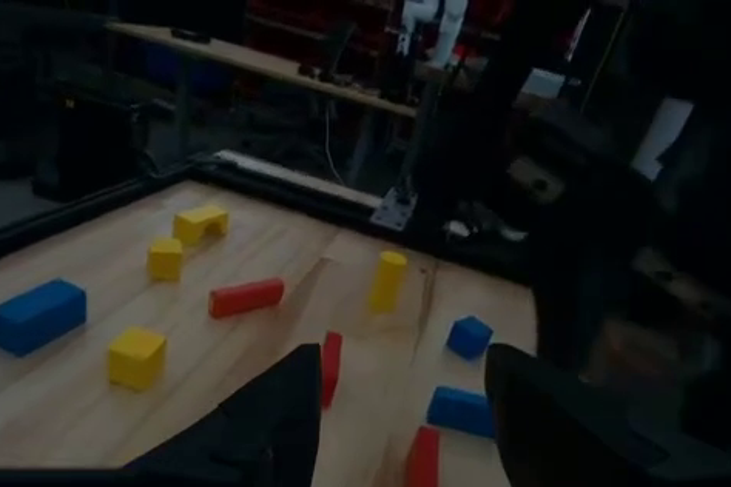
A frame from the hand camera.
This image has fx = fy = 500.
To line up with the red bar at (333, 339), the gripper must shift left.
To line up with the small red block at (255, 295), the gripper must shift left.
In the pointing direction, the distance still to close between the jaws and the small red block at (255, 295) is 13.6 inches.
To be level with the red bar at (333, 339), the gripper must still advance 11.0 inches.
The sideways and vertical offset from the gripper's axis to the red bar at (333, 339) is 1.3 inches left and 5.2 inches down.
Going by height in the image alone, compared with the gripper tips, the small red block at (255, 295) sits higher.
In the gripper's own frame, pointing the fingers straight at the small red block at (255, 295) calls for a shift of 4.3 inches left and 4.7 inches down.
